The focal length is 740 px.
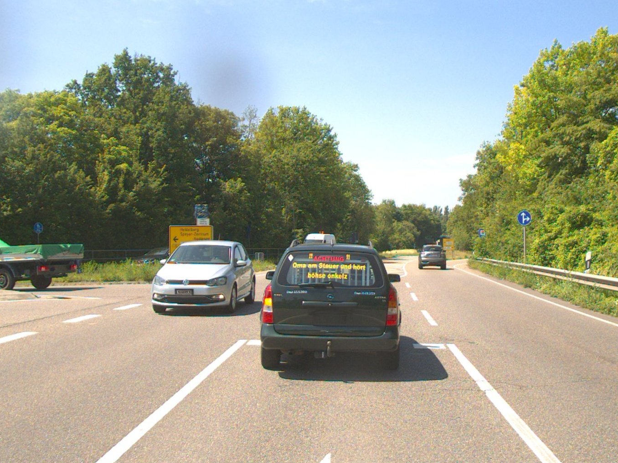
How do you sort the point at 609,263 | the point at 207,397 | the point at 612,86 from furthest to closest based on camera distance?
the point at 612,86 → the point at 609,263 → the point at 207,397

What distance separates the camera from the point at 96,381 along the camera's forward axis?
7.90 m

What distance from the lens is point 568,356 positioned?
9.70m

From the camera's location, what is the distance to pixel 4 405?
6.78m

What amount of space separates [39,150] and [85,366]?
38.8 meters

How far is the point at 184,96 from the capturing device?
5725 centimetres

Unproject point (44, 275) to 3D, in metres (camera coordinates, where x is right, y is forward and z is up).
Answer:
(-8.15, 23.35, -1.30)

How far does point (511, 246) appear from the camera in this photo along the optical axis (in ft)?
132

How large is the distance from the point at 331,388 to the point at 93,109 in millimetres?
51101

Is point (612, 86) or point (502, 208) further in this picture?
point (502, 208)

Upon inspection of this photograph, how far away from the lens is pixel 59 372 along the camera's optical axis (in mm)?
8536

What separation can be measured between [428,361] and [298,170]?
212ft

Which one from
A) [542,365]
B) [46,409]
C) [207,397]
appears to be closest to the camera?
[46,409]

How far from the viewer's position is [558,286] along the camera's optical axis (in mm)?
21573

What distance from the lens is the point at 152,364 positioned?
9.07 metres

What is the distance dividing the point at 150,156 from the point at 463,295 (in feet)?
128

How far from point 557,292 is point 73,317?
44.6 ft

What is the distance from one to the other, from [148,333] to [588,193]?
85.2ft

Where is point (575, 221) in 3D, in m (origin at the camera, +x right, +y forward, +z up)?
(10.82, 29.26, 0.41)

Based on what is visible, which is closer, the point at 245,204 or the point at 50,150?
the point at 50,150

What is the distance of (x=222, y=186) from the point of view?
6391cm

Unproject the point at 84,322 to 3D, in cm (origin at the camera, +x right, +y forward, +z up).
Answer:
(-405, 1365, -157)

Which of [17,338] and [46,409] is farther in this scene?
[17,338]
